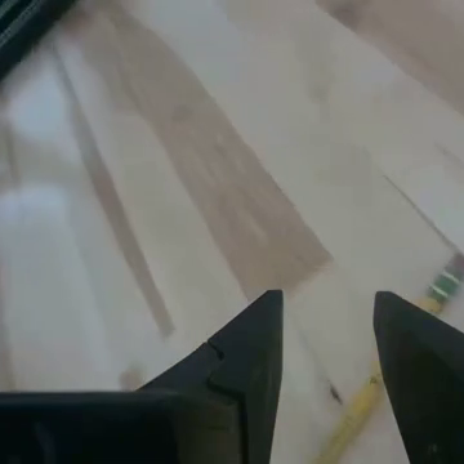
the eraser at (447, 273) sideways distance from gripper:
Right by 5.3 cm
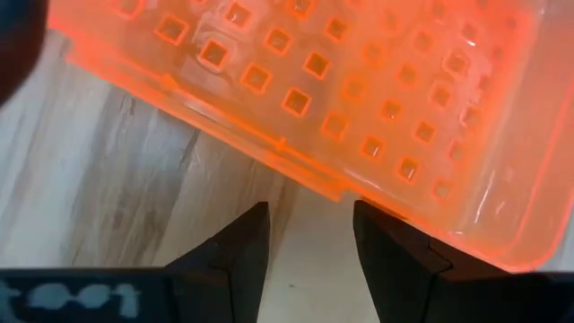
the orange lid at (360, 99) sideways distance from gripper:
Right by 1.9 cm
